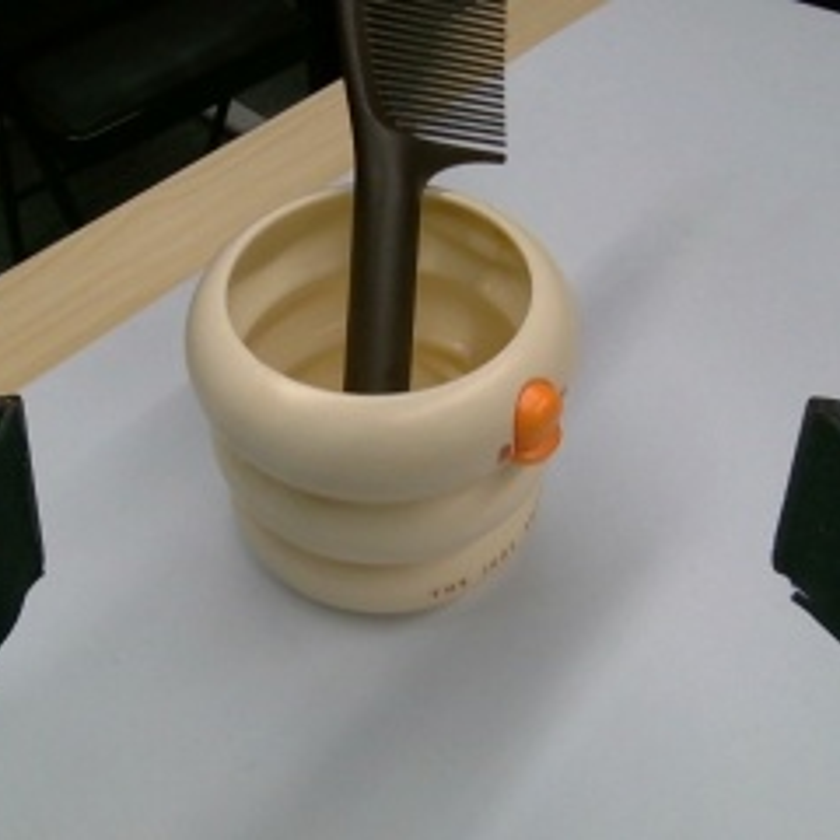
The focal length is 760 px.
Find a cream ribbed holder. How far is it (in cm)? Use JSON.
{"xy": [383, 481], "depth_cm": 17.7}
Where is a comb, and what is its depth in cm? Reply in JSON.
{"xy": [421, 43], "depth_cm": 20.3}
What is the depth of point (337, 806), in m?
0.21
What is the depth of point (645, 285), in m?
0.33
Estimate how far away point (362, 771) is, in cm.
21.2
